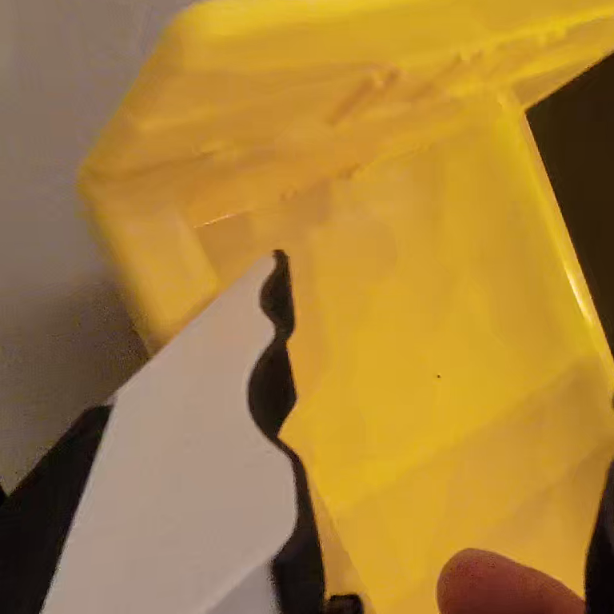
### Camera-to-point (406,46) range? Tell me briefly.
12 cm, roughly.

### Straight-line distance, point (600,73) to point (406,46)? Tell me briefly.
Around 11 cm, point to point.

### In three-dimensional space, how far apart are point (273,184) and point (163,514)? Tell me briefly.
I'd say 12 cm.

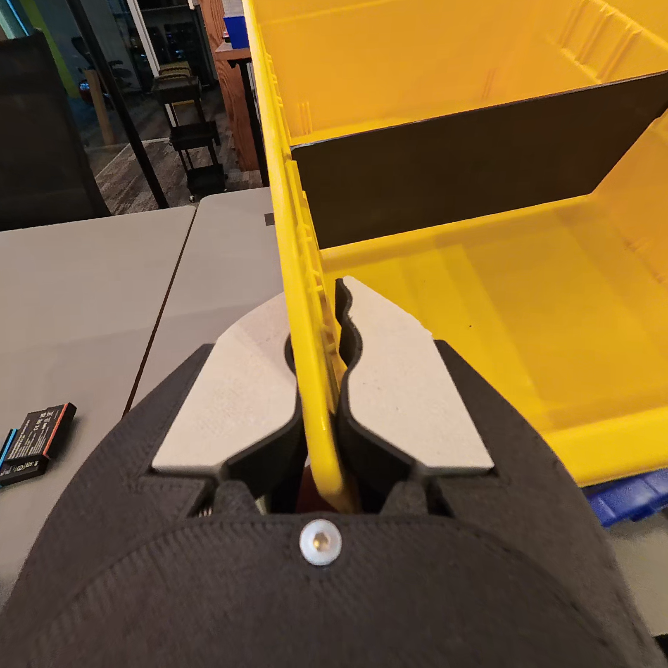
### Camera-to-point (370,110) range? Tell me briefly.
26 cm, roughly.

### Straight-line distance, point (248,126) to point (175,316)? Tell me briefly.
Around 259 cm, point to point.

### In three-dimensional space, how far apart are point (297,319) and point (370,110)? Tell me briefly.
I'd say 25 cm.

